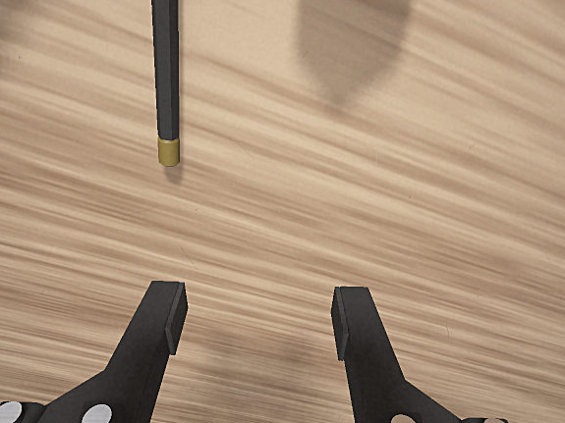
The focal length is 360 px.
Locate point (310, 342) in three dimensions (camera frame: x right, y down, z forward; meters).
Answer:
(0.017, 0.082, 0.225)

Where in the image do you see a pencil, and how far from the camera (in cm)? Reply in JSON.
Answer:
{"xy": [166, 51], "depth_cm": 11.4}

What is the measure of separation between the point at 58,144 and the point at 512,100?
17.4 centimetres

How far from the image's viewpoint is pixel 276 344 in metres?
0.23

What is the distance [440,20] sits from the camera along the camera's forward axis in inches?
4.66

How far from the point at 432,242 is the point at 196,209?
0.11m

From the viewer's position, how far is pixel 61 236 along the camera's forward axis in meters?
0.17

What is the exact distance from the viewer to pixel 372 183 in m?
0.15

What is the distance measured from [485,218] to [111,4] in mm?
172

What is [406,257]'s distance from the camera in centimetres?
18.2

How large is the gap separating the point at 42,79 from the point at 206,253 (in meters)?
0.10

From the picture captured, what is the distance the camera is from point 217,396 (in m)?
0.27

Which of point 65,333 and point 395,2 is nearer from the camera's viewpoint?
point 395,2

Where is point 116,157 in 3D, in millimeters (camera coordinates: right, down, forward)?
(-68, -22, 144)

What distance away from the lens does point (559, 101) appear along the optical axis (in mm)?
136

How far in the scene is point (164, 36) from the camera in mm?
111

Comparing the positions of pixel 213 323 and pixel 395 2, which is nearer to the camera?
pixel 395 2
